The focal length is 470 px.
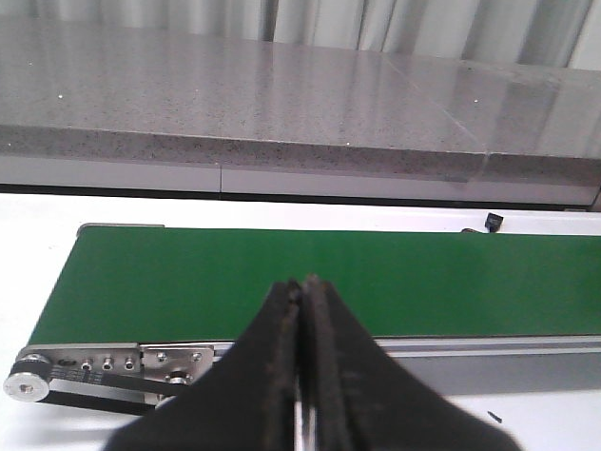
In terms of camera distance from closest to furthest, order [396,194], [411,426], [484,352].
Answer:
[411,426] < [484,352] < [396,194]

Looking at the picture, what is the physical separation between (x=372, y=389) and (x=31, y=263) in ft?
1.715

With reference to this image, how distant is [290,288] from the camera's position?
11.3 centimetres

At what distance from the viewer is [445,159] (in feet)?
2.152

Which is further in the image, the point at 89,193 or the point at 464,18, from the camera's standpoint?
the point at 464,18

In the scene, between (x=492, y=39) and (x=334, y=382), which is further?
(x=492, y=39)

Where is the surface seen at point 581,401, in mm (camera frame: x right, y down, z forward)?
(252, 157, 428)

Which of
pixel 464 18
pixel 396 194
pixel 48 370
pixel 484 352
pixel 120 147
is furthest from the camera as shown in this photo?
pixel 464 18

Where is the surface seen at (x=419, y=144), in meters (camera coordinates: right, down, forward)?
(0.170, -0.116, 0.661)

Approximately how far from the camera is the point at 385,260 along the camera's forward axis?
1.509ft

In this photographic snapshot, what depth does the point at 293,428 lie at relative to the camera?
0.246ft

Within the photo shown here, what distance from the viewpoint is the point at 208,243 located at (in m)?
0.452

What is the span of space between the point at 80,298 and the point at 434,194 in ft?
1.675

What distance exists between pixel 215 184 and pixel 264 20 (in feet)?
2.248

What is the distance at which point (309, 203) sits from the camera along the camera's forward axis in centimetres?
68.2

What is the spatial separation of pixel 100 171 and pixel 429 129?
480mm

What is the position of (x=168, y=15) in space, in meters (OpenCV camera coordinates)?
(-0.318, -0.506, 1.113)

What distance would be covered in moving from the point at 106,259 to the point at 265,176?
28.1cm

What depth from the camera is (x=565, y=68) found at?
1291mm

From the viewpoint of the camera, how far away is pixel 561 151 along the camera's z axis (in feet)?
2.284

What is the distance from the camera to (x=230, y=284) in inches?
15.97

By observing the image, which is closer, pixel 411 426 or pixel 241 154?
pixel 411 426

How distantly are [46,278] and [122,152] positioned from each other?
0.188 m
